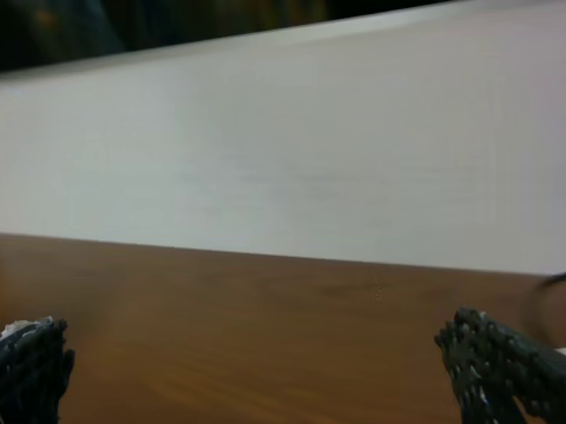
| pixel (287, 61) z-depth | 59.4 centimetres |
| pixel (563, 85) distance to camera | 51.6 centimetres |
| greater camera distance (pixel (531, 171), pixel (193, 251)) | Pixel (193, 251) |
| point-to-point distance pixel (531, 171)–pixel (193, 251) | 55.4 centimetres |
